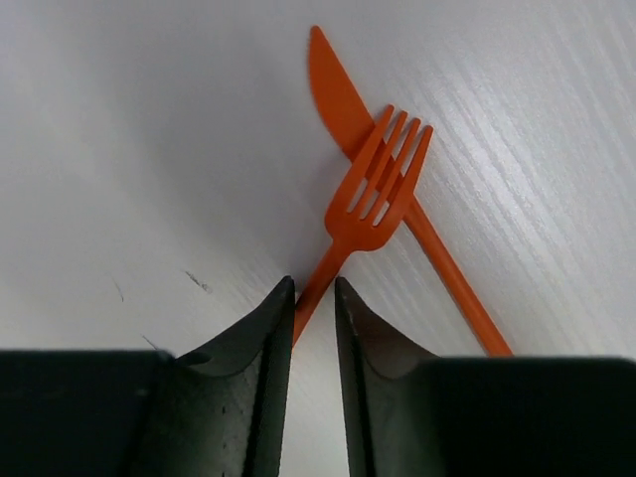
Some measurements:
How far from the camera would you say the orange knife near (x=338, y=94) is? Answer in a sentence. Relative to the camera, the orange knife near (x=338, y=94) sits at a depth of 5.0 inches.
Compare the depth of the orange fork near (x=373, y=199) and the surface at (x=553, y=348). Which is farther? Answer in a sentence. Of the orange fork near (x=373, y=199) and the surface at (x=553, y=348), the camera is farther from the surface at (x=553, y=348).
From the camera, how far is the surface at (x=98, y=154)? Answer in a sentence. The scene depth at the surface at (x=98, y=154) is 5.7 inches.
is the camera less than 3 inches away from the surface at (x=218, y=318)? Nope.
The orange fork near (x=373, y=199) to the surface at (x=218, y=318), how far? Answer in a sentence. The segment joining the orange fork near (x=373, y=199) and the surface at (x=218, y=318) has a length of 3.3 inches.
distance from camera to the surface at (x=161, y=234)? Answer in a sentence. The range from the camera to the surface at (x=161, y=234) is 6.1 inches.
